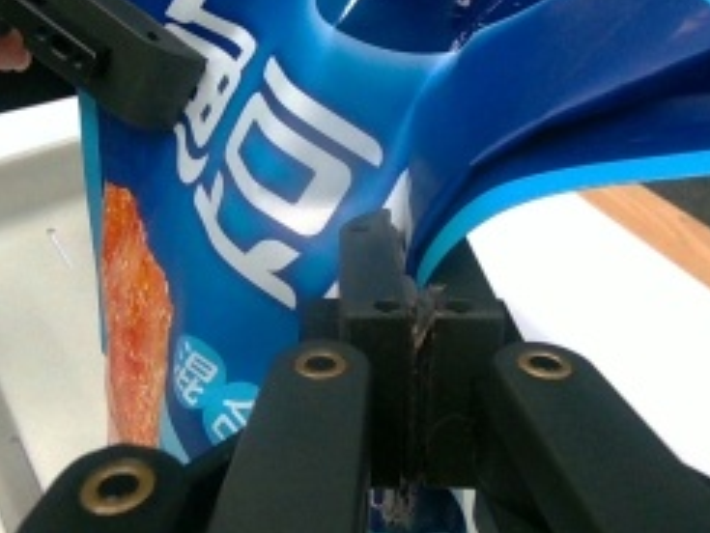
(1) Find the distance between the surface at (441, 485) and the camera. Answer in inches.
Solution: 3.3 inches
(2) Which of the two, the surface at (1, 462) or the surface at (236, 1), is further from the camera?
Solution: the surface at (1, 462)
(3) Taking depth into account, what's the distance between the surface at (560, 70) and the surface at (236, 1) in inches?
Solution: 2.5 inches
